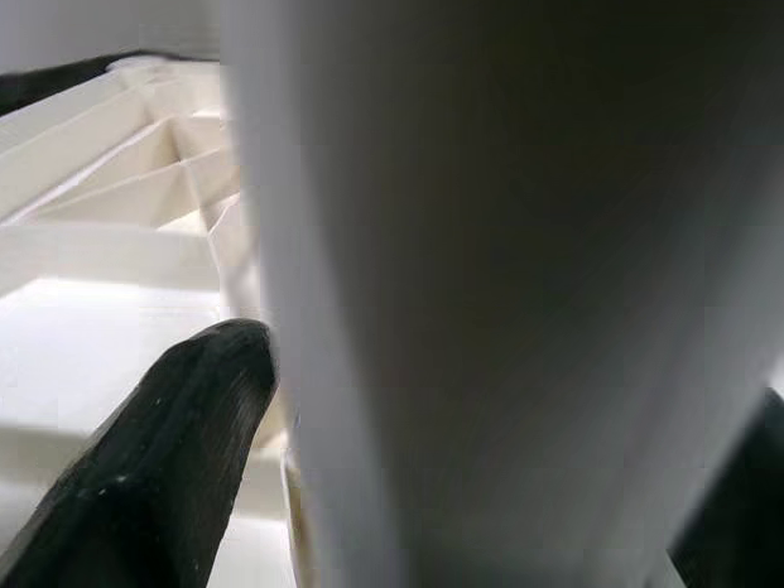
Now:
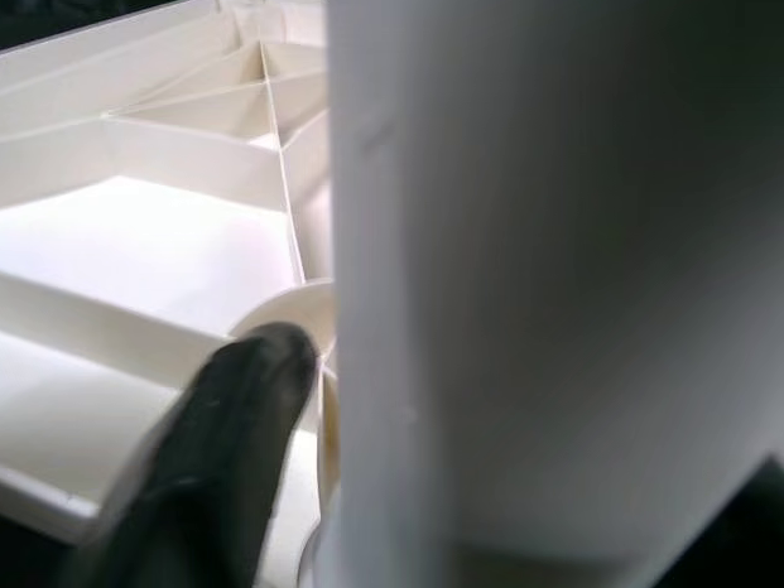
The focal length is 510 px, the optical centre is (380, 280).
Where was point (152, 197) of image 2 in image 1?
[83, 297]
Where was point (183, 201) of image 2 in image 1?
[117, 296]
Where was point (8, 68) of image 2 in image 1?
out of view
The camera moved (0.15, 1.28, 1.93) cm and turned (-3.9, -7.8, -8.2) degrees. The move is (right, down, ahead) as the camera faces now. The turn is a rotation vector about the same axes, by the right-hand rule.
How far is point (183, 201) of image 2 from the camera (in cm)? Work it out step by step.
Match in image 1: (117, 296)
Lens distortion: small
Corrected for the turn = (117, 296) rotated by (3.9, 7.8, 8.2) degrees = (202, 231)
Shift in y = 231 - 201 = 30 px
Pixels from centre = 231 - 280 = -49 px
Depth = (focal length · move down - pixels from centre · move ahead) / shift = (510 · 1.28 - (-49) · 1.93) / 30 = (652.8 - (-94.57)) / 30 = 747.37 / 30 = 24.9 cm
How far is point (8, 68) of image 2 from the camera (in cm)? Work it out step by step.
Match in image 1: out of view, so can't triangulate
Depth by eye ≈ 30.1 cm
